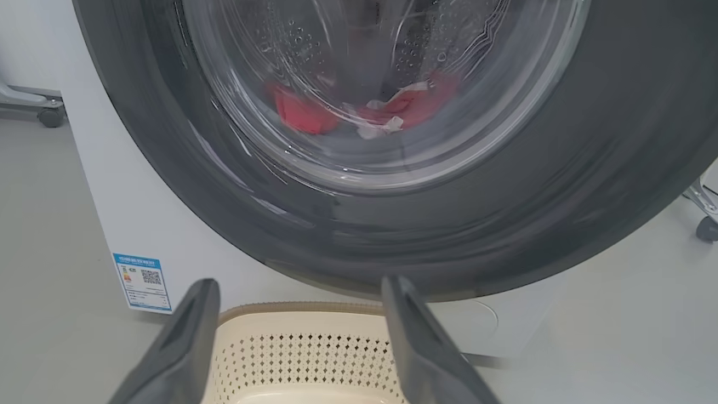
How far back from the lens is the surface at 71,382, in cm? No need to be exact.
48 cm

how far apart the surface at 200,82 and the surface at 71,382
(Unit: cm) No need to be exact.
43 cm

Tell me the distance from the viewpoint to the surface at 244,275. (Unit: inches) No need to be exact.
20 in

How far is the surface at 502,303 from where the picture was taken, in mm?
545 mm

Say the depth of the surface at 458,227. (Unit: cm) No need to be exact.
42 cm

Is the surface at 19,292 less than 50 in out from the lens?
Yes

